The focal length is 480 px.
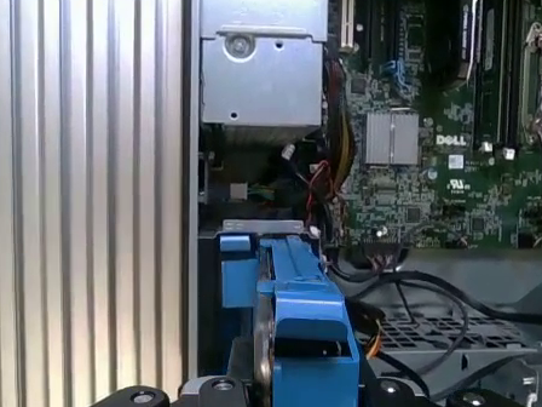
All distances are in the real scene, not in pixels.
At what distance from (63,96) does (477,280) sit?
1.307 ft

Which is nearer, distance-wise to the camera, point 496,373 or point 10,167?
point 496,373

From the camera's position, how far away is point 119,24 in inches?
16.03

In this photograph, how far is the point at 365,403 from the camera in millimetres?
116

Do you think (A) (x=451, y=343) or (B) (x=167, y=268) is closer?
(A) (x=451, y=343)

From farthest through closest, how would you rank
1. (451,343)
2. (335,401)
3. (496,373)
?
1. (451,343)
2. (496,373)
3. (335,401)

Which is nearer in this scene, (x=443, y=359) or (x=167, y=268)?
(x=443, y=359)

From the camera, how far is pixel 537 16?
1.358 ft

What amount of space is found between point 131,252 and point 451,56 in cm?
30.3

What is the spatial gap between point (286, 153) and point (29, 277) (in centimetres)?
24.9

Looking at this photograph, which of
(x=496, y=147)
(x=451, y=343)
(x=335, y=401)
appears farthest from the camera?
(x=496, y=147)

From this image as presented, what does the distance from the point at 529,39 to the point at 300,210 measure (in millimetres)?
257

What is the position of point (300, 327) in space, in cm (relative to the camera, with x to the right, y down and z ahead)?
(0.7, 3.1, 11.8)

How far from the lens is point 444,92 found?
16.12 inches

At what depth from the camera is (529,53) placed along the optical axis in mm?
414

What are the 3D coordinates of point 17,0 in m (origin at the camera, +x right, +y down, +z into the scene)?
(-0.212, -0.169, 0.397)

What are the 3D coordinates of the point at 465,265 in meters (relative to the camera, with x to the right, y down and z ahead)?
(0.174, 0.056, 0.430)

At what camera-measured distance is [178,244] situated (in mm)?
420

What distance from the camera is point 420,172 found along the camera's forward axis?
411 mm

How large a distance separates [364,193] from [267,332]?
0.286 metres

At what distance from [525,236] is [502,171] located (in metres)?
0.061

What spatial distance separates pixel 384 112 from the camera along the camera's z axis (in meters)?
0.404

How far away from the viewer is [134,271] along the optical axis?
1.376 feet
